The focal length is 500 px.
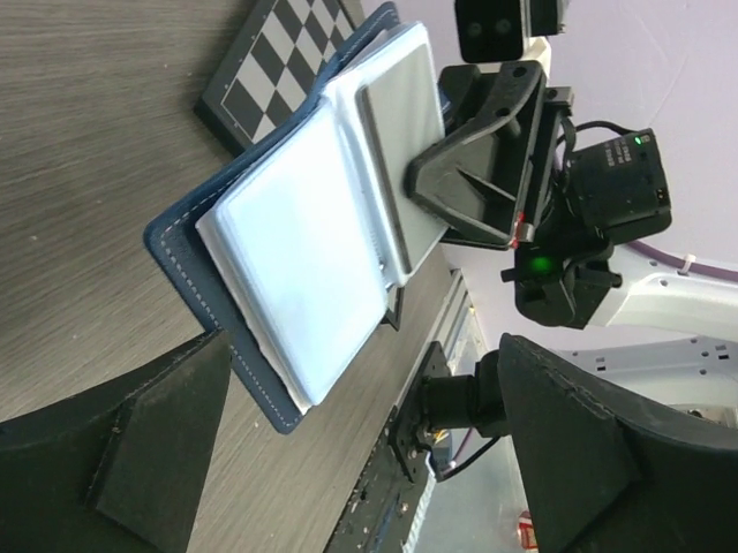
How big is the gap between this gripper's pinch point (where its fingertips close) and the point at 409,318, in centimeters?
49.2

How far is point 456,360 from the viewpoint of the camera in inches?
29.50

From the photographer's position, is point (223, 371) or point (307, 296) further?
point (307, 296)

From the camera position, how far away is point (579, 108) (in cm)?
68.1

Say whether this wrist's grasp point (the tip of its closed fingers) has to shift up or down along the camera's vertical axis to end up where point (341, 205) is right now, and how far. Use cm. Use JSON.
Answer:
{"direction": "up", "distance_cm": 4.4}

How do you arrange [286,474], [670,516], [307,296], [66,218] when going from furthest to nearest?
[286,474], [66,218], [307,296], [670,516]

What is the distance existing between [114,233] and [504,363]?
0.24 metres

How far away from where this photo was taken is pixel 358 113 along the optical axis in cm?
17.3

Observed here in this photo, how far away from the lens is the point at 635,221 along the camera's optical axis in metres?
0.33

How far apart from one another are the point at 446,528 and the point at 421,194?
0.53 m

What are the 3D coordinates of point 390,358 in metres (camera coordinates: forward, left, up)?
(0.566, -0.024, -0.094)

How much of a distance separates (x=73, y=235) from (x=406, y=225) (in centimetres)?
18.2

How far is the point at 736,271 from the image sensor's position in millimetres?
387

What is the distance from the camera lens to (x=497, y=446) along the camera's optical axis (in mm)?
848

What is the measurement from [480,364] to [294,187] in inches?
18.65

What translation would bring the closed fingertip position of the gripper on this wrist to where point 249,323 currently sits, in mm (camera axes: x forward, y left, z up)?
(9, 35, 4)

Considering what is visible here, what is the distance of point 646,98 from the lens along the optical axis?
25.59 inches

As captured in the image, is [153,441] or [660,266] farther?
[660,266]

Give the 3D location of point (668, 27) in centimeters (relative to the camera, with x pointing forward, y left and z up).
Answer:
(61.0, -37.1, 31.0)

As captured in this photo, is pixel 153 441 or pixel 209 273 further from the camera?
pixel 209 273

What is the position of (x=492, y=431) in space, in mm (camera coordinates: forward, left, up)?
(550, -137, -172)

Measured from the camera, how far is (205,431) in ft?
0.41

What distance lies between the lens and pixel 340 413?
457mm

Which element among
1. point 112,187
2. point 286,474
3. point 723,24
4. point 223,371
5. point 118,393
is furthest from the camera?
point 723,24

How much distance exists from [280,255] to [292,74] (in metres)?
0.35

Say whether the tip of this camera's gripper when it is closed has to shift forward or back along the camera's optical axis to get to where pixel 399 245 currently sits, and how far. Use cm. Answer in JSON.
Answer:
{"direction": "forward", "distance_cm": 6.1}

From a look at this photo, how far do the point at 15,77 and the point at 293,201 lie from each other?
198mm
